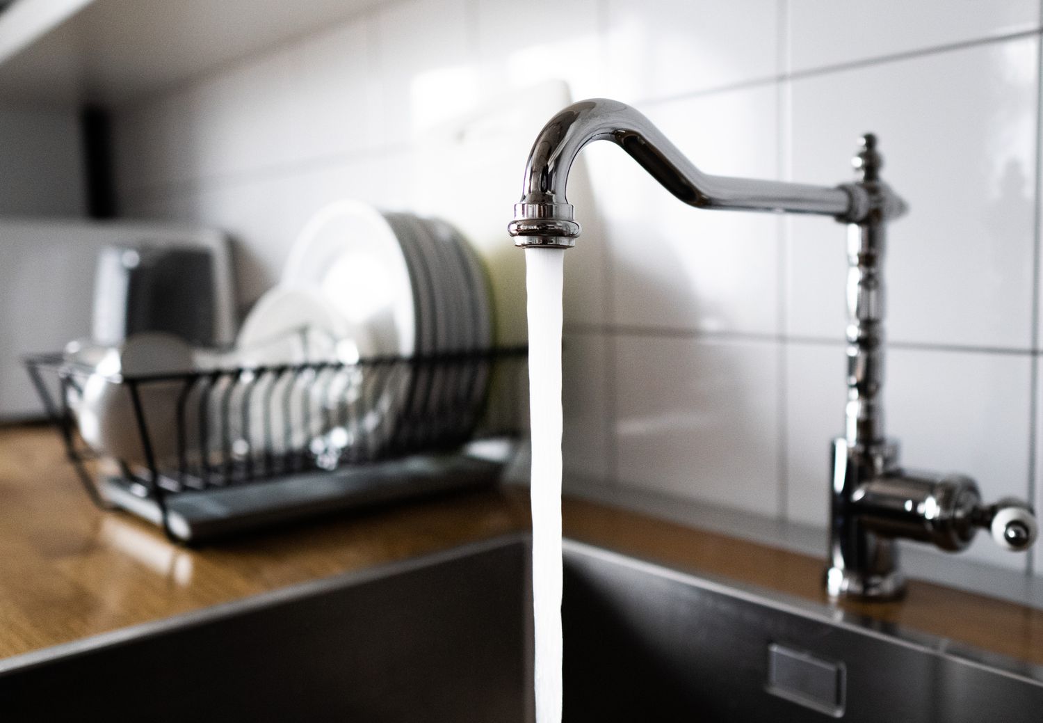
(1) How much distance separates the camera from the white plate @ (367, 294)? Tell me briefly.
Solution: The z-distance from the camera to the white plate @ (367, 294) is 1293 millimeters.
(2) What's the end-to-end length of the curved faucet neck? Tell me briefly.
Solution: A ruler laid along the curved faucet neck would read about 224 millimeters.
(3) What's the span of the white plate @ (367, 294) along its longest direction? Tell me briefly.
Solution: Measured end to end, the white plate @ (367, 294) is approximately 214 millimeters.
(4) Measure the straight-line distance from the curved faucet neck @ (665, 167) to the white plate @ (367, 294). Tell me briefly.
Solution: The curved faucet neck @ (665, 167) and the white plate @ (367, 294) are 480 millimeters apart.
